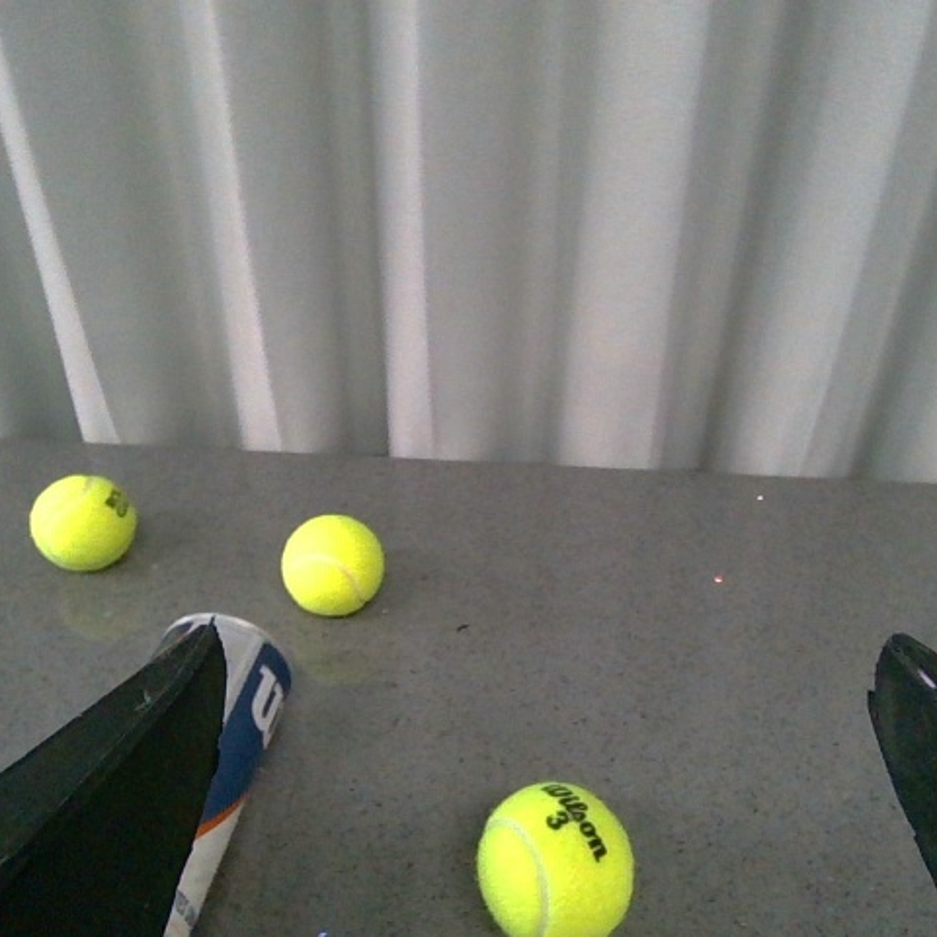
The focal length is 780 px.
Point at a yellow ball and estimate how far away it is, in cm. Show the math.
Position in the image: (557, 857)
Opposite edges: (477, 858), (633, 858)
Span in pixels = 633 - 477 = 156 px
Physical span: about 6.8 cm
Depth = focal length * physical span / span in pixels = 780 * 6.8 / 156 = 34.0 cm
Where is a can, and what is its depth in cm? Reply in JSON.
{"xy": [237, 740], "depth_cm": 38.4}
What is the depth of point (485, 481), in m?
0.691
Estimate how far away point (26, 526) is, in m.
0.617
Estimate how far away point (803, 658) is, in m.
0.505
